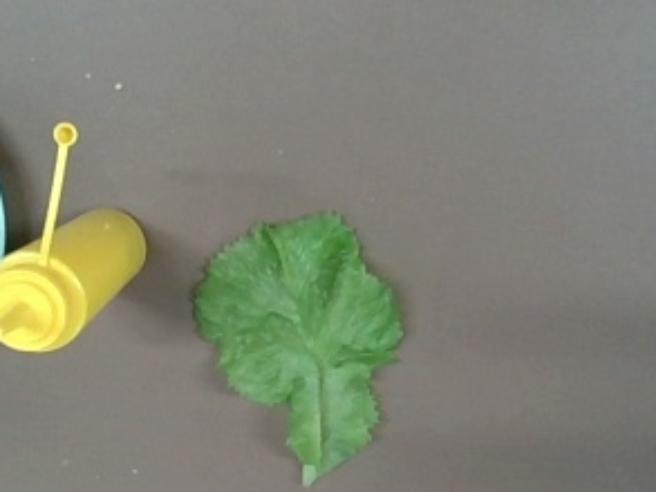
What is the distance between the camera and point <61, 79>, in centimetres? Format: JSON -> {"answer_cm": 50.7}
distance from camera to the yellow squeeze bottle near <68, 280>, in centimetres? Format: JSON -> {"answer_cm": 38.6}
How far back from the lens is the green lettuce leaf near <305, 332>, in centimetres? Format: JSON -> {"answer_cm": 52.2}
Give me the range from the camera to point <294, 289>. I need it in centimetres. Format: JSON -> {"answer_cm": 51.7}
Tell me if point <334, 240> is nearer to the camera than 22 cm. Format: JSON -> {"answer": false}
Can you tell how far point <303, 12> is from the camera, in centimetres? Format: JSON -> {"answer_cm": 50.1}
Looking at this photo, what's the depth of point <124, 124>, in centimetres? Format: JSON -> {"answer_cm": 51.2}
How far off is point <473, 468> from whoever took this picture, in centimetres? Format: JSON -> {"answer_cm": 54.9}
